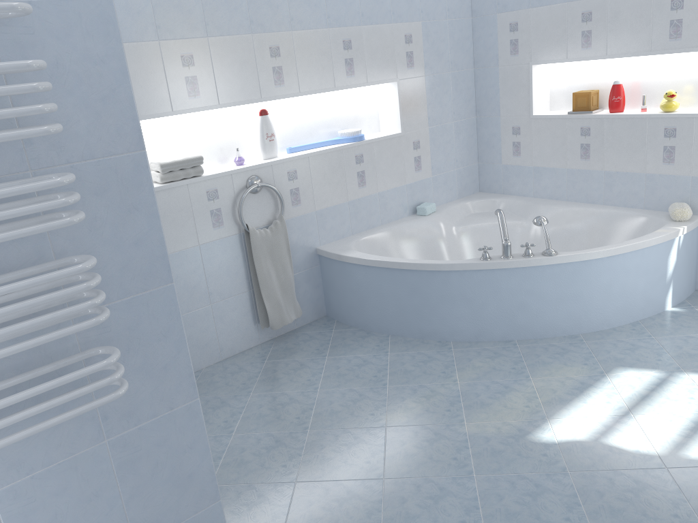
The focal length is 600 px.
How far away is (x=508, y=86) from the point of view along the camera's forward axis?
4077 mm

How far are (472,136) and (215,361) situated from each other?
7.94 ft

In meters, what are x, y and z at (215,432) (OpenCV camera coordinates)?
(-0.59, 0.75, 2.66)

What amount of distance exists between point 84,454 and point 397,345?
2024 millimetres

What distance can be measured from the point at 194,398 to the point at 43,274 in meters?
0.51

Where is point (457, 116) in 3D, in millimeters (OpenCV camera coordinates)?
(754, -1011, 4218)

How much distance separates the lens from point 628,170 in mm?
3616

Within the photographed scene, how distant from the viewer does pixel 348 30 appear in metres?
3.49

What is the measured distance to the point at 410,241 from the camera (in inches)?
154

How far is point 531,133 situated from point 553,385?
6.44ft

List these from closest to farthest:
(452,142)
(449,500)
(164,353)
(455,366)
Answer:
(164,353) < (449,500) < (455,366) < (452,142)

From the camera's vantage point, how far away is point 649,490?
80.1 inches

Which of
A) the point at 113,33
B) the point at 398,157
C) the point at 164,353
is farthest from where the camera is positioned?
the point at 398,157

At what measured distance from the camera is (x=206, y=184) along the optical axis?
309 centimetres

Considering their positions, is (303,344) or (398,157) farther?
(398,157)

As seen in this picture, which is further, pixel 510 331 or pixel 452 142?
pixel 452 142

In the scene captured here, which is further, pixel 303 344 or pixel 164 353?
pixel 303 344

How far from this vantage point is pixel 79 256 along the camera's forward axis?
4.28ft

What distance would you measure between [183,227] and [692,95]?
9.51ft

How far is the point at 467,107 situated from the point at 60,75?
3398mm

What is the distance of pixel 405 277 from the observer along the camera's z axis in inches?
127

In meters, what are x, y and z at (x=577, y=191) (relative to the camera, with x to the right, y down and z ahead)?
(1.47, -0.46, 3.91)

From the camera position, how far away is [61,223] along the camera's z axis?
1.19m
